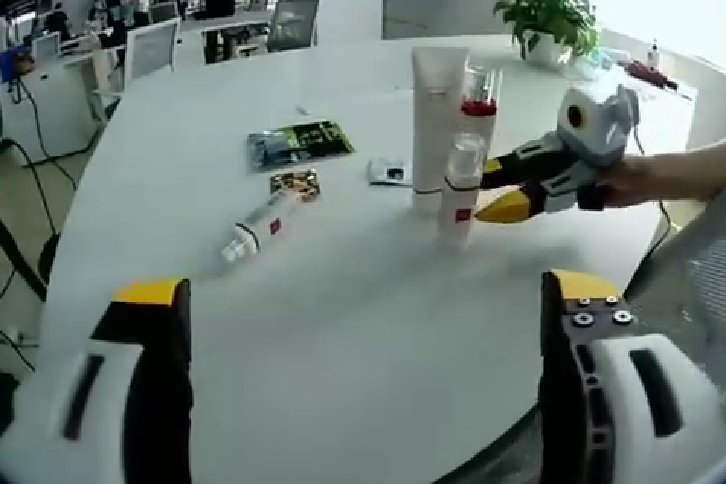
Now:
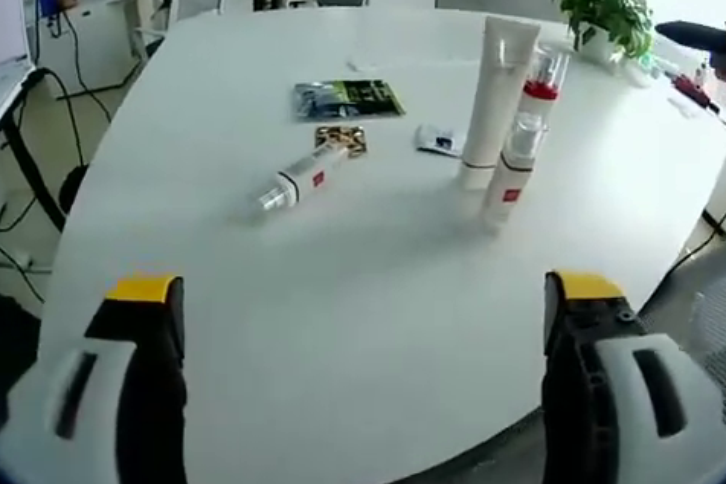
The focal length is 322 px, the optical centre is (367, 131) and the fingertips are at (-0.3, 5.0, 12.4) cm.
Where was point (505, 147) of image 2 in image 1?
[448, 170]
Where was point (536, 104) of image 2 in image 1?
[476, 122]
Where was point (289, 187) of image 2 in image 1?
[247, 237]
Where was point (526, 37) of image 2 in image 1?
[455, 60]
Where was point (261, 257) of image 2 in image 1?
[235, 306]
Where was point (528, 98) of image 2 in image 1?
[467, 118]
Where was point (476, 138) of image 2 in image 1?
[421, 165]
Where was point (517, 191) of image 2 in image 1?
[468, 210]
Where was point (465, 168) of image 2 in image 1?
[416, 195]
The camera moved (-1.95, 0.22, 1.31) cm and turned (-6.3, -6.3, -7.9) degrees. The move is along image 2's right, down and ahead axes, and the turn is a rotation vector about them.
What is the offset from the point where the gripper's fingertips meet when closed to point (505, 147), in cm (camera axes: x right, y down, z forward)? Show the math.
In image 1: (448, 170)
Lens distortion: too large to triangulate
Estimated depth ≈ 25.9 cm
Right of the camera ≈ 11.9 cm
Down from the camera ≈ 1.4 cm
Offset = (right, down, depth) - fingertips = (11.9, 1.4, 25.9) - (-0.3, 5.0, 12.4) = (12.2, -3.6, 13.5) cm
Would the fingertips close on that exact spot? no
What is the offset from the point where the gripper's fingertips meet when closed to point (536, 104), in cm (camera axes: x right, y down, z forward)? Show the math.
In image 1: (476, 122)
Lens distortion: too large to triangulate
Estimated depth ≈ 28.7 cm
Right of the camera ≈ 16.7 cm
Down from the camera ≈ -2.6 cm
Offset = (right, down, depth) - fingertips = (16.7, -2.6, 28.7) - (-0.3, 5.0, 12.4) = (17.0, -7.6, 16.3) cm
Would the fingertips close on that exact spot? no
